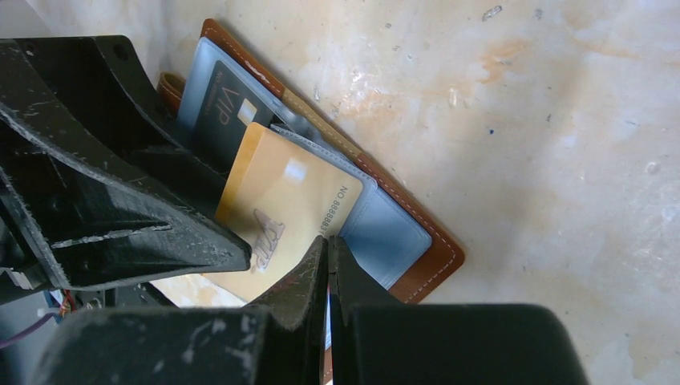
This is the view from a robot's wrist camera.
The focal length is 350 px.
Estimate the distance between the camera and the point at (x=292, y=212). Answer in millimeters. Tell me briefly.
About 150 mm from the camera.
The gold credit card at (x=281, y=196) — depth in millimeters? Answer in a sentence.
Its depth is about 149 mm.
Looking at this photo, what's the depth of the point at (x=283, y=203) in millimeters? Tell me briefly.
Roughly 150 mm.
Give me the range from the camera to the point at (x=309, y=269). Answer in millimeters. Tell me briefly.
Looks like 103 mm.
